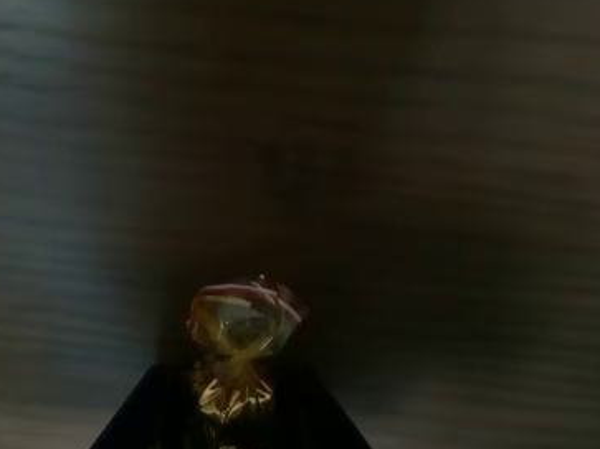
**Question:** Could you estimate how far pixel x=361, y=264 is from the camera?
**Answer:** 94 millimetres.

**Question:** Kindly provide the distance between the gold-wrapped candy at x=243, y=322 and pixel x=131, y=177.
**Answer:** 29 millimetres.

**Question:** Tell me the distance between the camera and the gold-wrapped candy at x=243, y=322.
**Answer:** 86 millimetres.

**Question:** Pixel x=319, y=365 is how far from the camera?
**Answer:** 103 millimetres.

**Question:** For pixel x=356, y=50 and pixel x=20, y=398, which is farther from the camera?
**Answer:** Pixel x=20, y=398.

